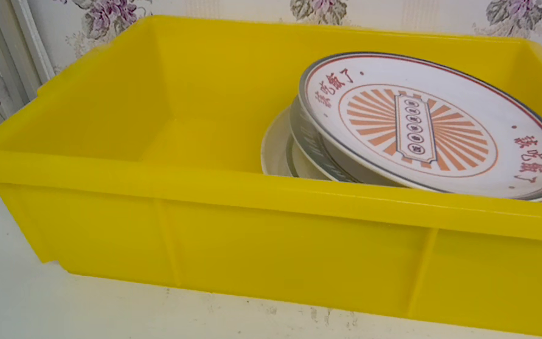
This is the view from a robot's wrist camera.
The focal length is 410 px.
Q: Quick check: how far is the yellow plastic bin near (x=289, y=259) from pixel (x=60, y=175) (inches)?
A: 5.1 in
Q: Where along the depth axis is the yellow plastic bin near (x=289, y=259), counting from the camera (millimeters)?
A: 231 mm
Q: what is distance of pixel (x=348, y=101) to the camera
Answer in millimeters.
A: 303 mm
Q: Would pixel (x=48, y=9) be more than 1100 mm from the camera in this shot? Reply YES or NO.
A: NO
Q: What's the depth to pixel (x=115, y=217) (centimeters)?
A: 23.8 cm
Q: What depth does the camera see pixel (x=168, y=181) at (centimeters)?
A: 21.3 cm
